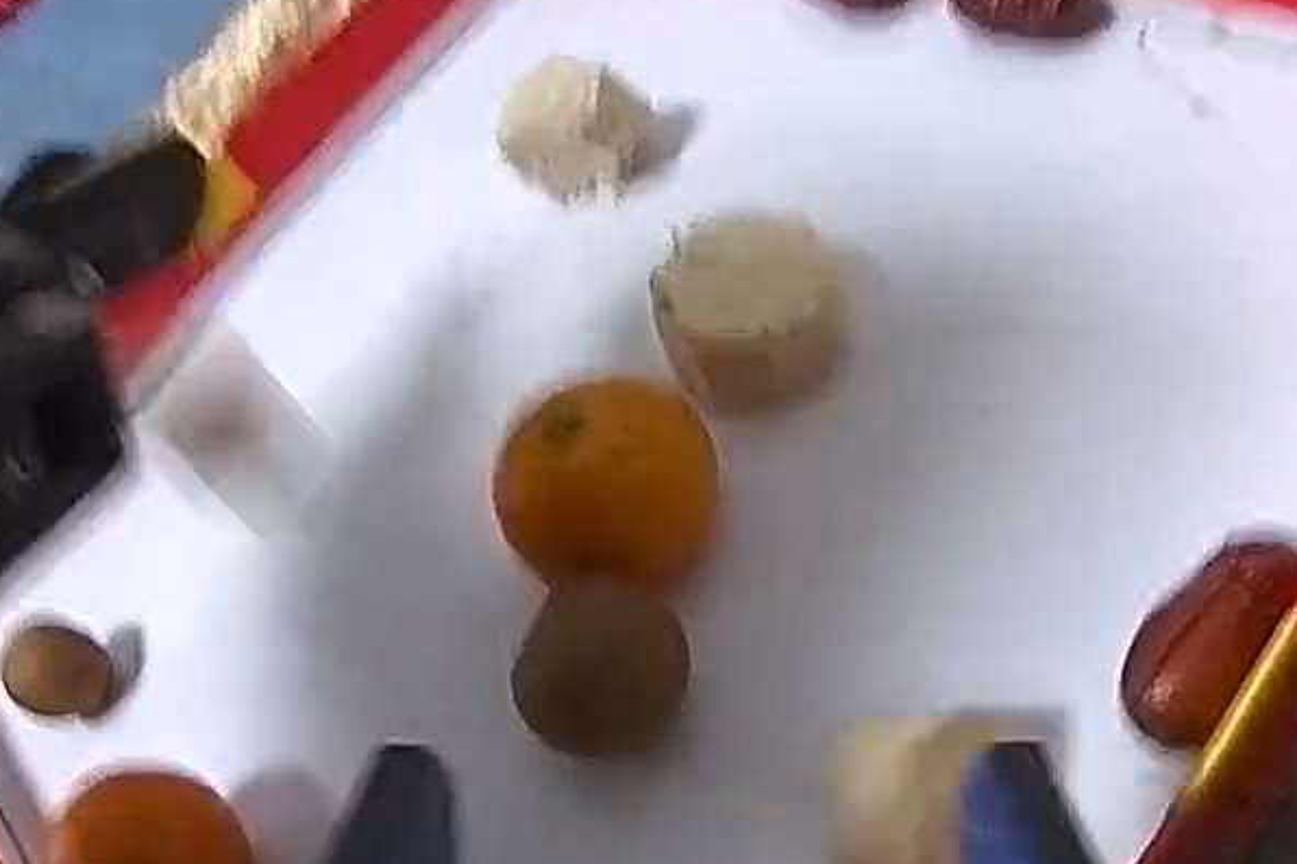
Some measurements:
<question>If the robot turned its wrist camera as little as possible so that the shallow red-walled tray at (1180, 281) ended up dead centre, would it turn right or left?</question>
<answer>Right.</answer>
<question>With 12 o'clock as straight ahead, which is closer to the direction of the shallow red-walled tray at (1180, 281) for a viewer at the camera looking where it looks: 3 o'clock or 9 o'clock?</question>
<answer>3 o'clock.</answer>
